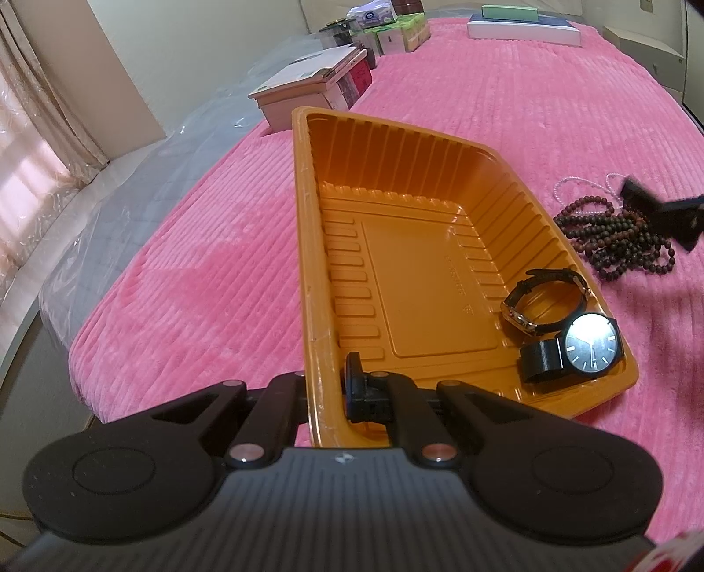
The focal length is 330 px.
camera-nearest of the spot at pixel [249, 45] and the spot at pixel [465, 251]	spot at pixel [465, 251]
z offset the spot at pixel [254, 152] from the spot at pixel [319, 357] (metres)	0.464
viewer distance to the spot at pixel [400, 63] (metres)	0.695
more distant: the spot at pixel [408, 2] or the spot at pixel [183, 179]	spot at pixel [408, 2]
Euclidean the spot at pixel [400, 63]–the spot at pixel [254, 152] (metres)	0.458
